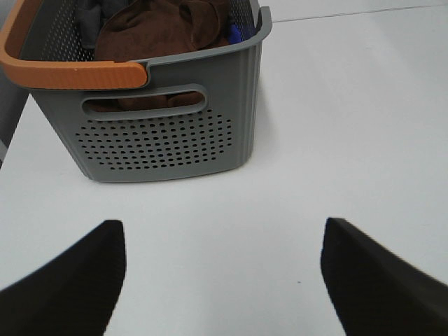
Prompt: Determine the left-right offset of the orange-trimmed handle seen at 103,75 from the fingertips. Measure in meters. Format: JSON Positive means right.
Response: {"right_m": -0.100}

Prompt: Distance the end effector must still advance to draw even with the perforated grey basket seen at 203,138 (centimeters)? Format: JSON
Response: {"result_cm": 26.9}

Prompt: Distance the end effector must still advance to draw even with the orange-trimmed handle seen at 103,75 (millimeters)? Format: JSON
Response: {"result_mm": 204}

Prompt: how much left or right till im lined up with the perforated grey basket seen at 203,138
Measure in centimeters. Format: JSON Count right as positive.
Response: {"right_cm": -1.8}

